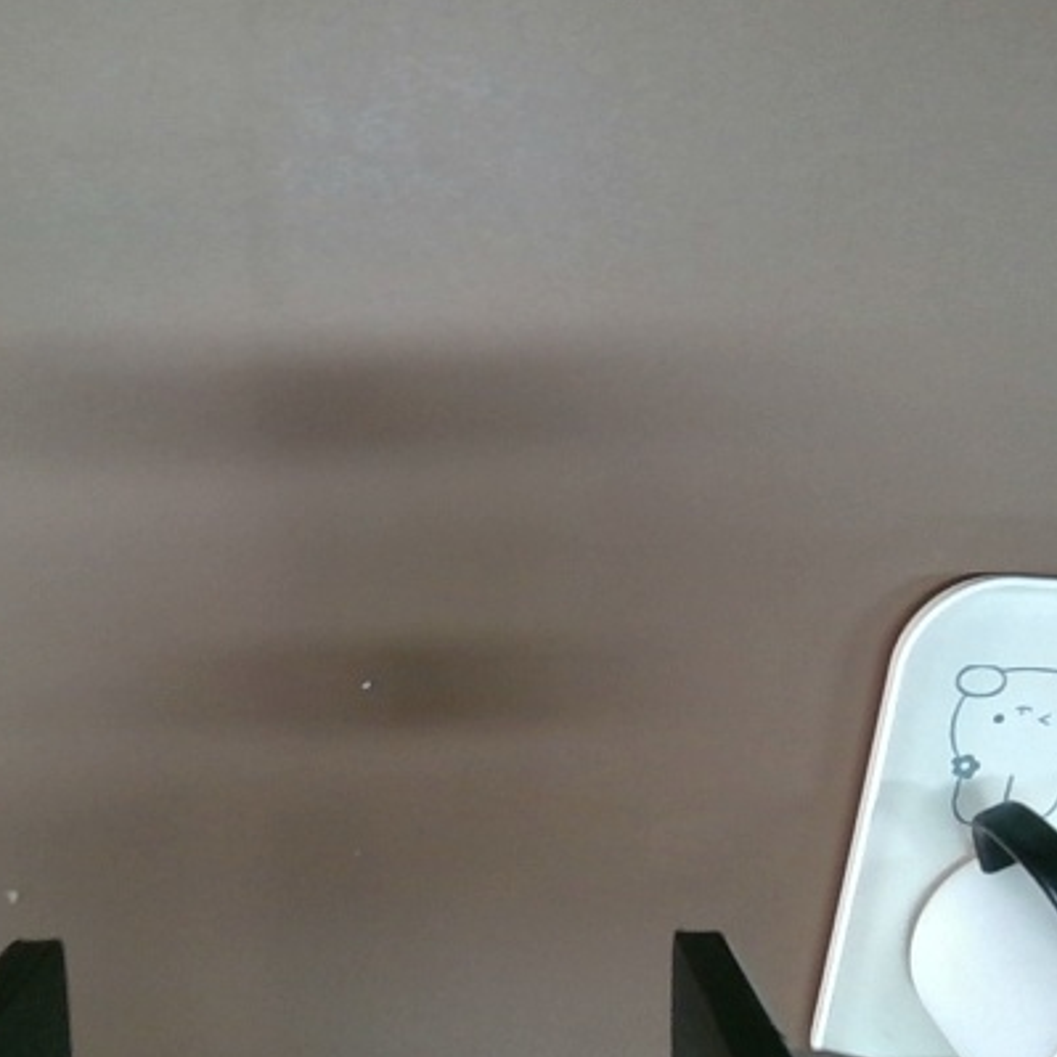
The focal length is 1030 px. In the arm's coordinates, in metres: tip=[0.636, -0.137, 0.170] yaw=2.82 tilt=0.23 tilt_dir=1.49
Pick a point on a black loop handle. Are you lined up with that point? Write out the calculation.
Black loop handle: pixel (1010, 835)
Going straight down, the gripper lands at: (377, 593)
Error right in the picture ~ 0.200 m
Error up in the picture ~ -0.076 m
Picture right, in the arm's axes = (cos(yaw), sin(yaw)) = (cos(2.82), sin(2.82)) = (-0.949, 0.316)
Picture up, in the arm's axes = (-sin(yaw), cos(yaw)) = (-0.316, -0.949)
Move = error right * picture right + error up * picture up = 0.200 * (-0.949, 0.316) + (-0.076) * (-0.316, -0.949) = (-0.166, 0.135) m
Goal = tip + move = (0.636, -0.137) + (-0.166, 0.135) = (0.470, -0.002) m
Distance to move = sqrt((-0.166)**2 + 0.135**2) = 0.214 m
Lined up (within 0.02 m)? 0.214 >= 0.02, so no
